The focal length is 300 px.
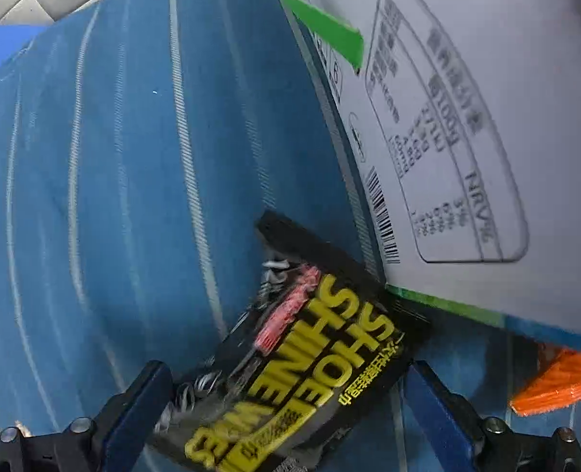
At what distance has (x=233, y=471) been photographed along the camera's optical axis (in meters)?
0.09

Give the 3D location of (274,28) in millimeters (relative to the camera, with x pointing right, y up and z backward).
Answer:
(-8, 112, -129)

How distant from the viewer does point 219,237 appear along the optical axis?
0.381 feet

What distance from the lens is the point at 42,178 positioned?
0.404ft

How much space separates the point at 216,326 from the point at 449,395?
91 millimetres

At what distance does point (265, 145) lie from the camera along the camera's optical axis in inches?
4.72

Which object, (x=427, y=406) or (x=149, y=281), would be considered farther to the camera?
(x=149, y=281)

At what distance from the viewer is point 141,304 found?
11.4cm

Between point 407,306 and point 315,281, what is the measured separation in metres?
0.04

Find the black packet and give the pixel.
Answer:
(303, 374)

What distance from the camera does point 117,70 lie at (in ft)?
0.43

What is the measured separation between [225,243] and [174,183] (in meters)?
0.04

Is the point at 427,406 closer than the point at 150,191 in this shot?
Yes

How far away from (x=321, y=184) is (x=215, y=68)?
0.08m

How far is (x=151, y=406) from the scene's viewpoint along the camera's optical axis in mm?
81

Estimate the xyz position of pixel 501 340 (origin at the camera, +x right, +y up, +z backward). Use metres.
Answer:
(0.099, -0.045, -0.105)

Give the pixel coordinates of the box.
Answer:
(501, 119)

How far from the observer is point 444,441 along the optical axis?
6.5 cm

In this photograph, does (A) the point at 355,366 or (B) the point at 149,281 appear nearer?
(A) the point at 355,366
